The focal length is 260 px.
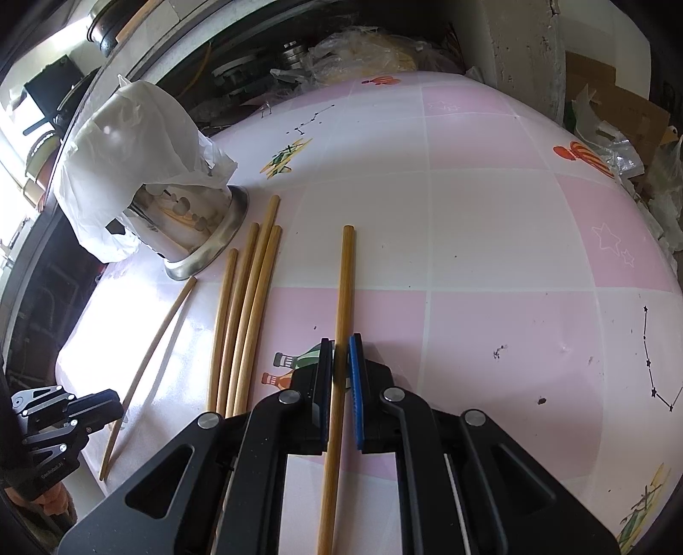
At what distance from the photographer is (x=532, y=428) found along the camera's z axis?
0.256 ft

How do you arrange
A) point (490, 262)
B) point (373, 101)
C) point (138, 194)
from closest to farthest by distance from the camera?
point (490, 262)
point (138, 194)
point (373, 101)

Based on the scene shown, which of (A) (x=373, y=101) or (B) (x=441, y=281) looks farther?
(A) (x=373, y=101)

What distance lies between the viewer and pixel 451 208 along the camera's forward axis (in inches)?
5.96

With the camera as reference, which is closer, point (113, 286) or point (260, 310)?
point (260, 310)

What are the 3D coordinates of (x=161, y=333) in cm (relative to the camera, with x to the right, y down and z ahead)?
(-16.0, 4.6, 19.5)

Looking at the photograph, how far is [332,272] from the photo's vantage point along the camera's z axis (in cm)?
16.0

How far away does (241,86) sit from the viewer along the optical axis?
1.962 ft

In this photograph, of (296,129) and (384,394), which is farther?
(296,129)

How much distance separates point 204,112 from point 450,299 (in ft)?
2.997

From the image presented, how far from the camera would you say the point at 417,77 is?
28.3 cm

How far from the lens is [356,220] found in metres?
0.175

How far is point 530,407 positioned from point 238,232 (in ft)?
0.794

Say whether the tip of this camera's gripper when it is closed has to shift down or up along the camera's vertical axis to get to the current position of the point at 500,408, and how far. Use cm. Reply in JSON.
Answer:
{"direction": "down", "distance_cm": 1.9}

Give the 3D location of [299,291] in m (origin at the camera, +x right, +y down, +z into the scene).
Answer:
(-0.024, 0.006, 0.162)

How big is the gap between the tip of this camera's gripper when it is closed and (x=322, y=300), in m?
0.036

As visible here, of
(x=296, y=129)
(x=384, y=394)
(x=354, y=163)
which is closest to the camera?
(x=384, y=394)

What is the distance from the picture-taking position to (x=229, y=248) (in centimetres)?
21.2

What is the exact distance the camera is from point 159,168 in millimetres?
139

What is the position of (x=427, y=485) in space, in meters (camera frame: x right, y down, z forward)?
(0.020, 0.046, 0.044)

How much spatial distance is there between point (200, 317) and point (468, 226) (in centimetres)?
20.0

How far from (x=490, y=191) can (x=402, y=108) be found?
0.543 feet

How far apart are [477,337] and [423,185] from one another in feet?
0.365

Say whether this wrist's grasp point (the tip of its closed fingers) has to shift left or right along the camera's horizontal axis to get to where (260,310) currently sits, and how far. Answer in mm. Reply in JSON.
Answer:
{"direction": "left", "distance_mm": 51}

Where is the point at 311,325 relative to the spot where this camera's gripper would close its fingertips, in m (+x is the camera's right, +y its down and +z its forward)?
(-0.016, -0.012, 0.017)

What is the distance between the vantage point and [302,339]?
0.144 meters

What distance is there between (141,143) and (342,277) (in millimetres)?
166
